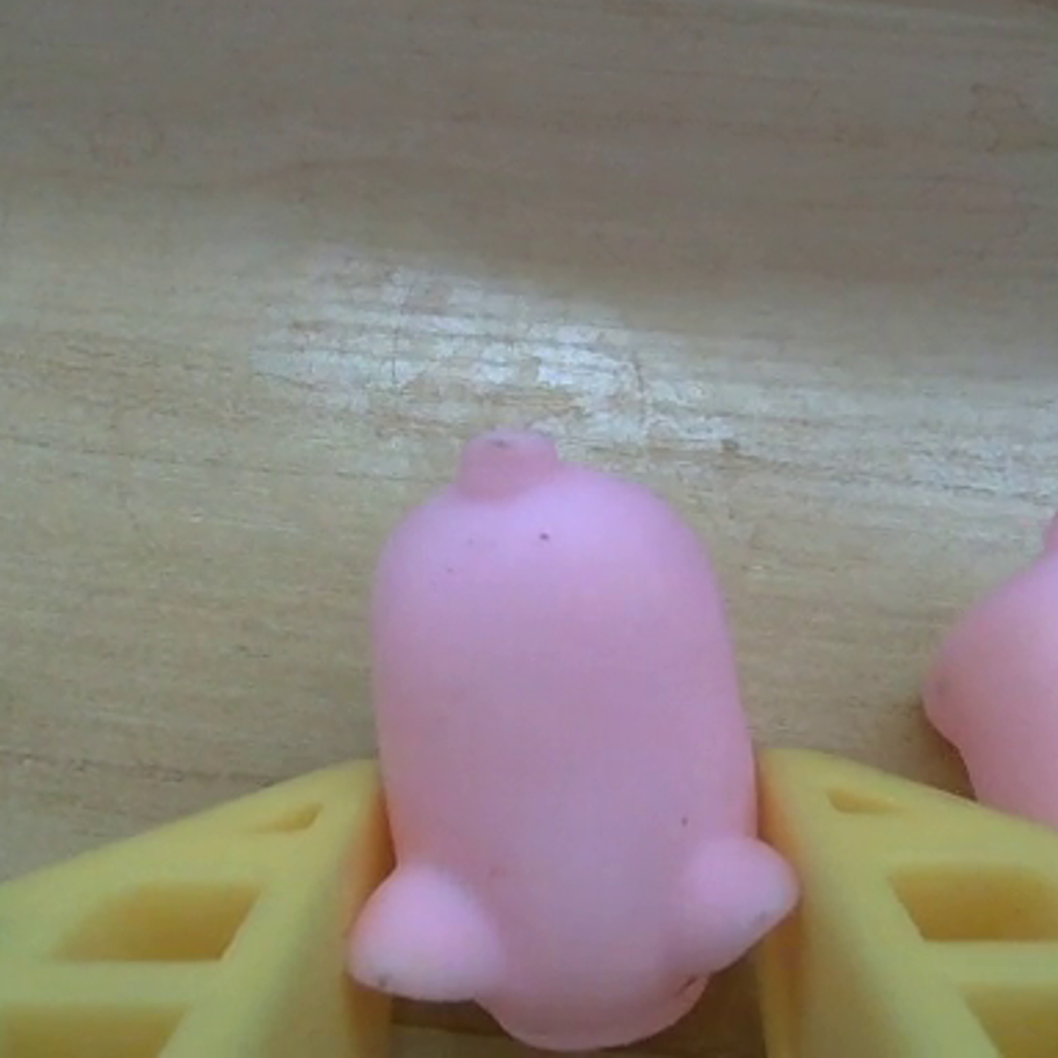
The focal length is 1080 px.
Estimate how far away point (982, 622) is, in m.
0.100
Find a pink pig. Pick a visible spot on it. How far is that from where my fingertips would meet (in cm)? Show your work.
Where the fingertips would meet: pixel (574, 804), depth ≈ 9.3 cm
Pink pig: pixel (587, 871), depth ≈ 7.2 cm
Forward = object depth − fingertip depth = 7.2 − 9.3 = -2.1 cm
Right of the fingertips ≈ 0.1 cm
Down from the fingertips ≈ -0.4 cm
Distance = √(forward² + right² + down²) = √((-2.1)² + 0.1² + (-0.4)²) = 2.1 cm
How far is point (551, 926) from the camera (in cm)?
7.2
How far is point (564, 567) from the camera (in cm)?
7.5
